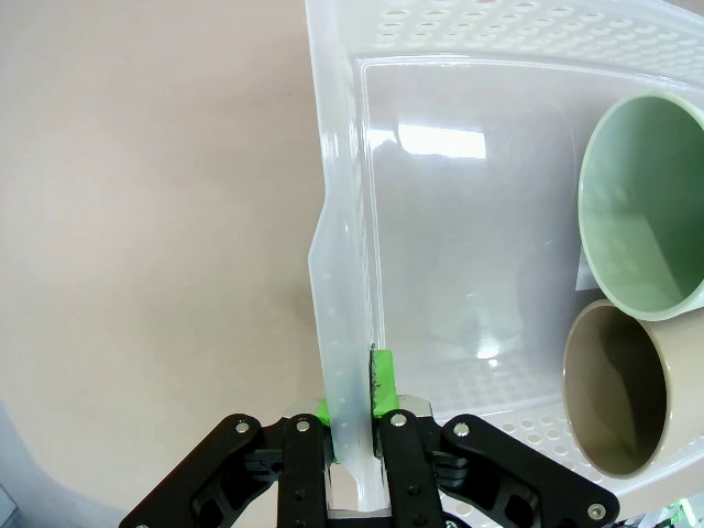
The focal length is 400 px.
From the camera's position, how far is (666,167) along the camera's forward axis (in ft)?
0.536

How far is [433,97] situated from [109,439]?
363 mm

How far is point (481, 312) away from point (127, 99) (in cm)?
23.7

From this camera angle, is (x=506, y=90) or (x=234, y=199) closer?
(x=506, y=90)

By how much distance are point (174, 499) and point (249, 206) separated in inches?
6.17

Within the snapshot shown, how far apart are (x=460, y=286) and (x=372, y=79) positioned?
0.381ft

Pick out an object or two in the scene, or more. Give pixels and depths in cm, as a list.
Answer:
- mint cup (644, 210): 17.7 cm

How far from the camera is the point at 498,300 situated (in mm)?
212

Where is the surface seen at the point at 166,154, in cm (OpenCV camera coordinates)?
(-10.2, -6.4, 19.8)

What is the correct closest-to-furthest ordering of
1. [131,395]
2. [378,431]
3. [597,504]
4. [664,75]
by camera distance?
1. [597,504]
2. [378,431]
3. [664,75]
4. [131,395]

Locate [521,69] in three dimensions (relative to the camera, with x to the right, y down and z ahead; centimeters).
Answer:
(8.5, -10.0, 16.9)

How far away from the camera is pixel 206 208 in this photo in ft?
0.677

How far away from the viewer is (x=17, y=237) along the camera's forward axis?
0.228 metres

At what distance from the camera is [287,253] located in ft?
0.692

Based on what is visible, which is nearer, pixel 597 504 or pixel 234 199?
pixel 597 504

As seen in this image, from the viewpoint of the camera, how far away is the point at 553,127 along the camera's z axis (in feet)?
0.589

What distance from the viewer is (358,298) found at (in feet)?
0.374

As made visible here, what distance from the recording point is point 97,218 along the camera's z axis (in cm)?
21.5
